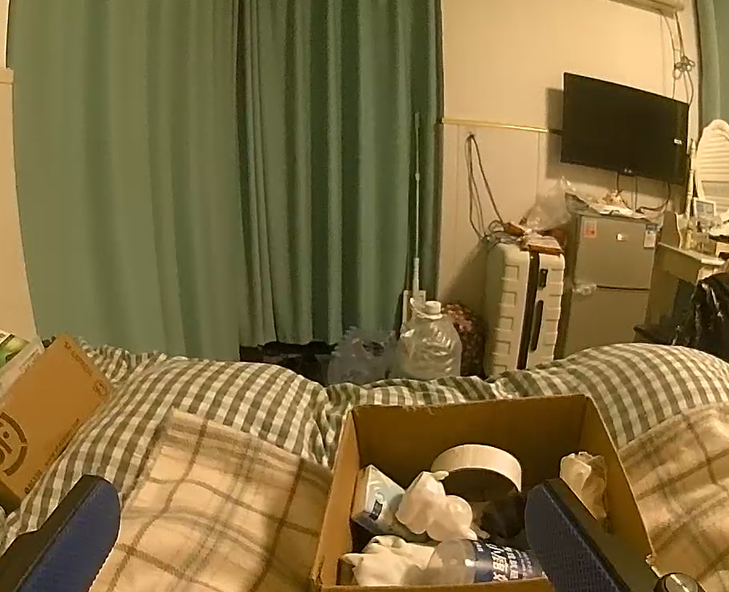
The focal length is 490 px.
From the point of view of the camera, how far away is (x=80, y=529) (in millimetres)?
79

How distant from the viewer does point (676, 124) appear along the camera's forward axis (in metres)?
2.061

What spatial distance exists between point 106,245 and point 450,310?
1498mm

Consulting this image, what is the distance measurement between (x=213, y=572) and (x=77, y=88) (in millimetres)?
1059

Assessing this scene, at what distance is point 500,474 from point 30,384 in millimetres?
481

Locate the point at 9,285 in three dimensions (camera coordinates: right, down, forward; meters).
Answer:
(-0.575, -0.030, 0.655)

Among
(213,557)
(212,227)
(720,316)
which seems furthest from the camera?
(212,227)

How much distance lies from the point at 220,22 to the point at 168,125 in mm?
743

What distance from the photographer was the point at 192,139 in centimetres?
157.5

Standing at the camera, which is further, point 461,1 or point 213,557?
point 461,1

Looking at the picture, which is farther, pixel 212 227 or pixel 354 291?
pixel 354 291

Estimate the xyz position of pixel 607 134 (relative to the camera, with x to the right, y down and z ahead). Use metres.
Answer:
(1.188, -0.803, 2.112)

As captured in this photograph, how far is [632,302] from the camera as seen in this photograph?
6.463ft

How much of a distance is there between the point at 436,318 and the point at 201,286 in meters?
0.867

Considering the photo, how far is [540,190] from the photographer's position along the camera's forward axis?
2.243m

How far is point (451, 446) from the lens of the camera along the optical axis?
0.431 m

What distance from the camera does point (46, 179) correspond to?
843 mm

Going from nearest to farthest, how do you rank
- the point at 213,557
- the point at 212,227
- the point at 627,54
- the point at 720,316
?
the point at 213,557 → the point at 720,316 → the point at 212,227 → the point at 627,54

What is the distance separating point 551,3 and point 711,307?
165.0 cm

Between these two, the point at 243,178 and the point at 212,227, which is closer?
the point at 212,227

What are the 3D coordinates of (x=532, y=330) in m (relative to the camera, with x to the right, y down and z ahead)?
(0.702, 0.133, 1.972)

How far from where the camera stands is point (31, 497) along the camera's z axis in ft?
1.163

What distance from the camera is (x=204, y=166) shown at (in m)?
1.712
